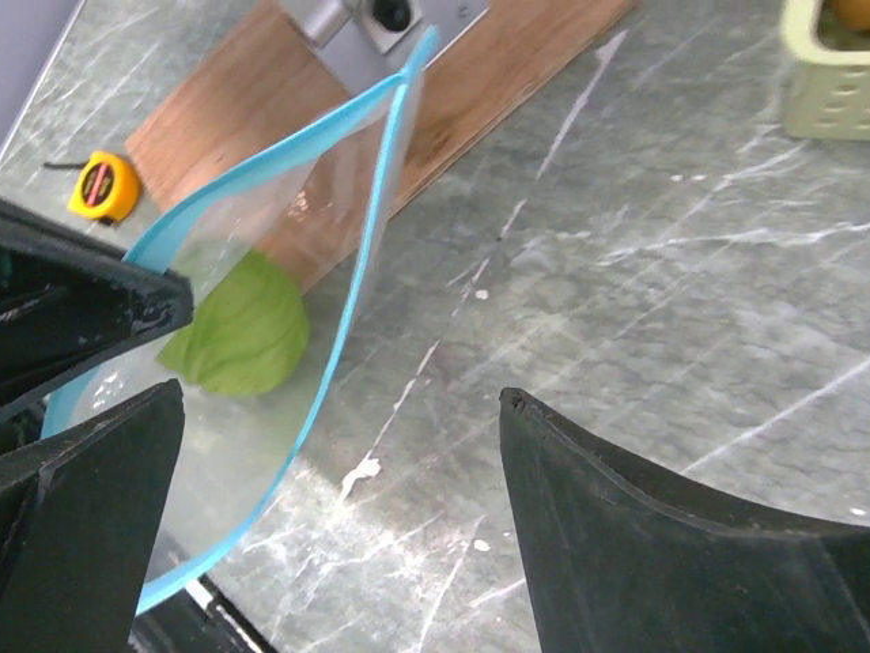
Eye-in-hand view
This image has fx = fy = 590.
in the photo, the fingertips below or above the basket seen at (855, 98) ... Below
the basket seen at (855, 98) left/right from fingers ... Right by 21.4 cm
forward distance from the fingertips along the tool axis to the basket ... 15.0 cm
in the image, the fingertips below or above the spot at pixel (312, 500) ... Above
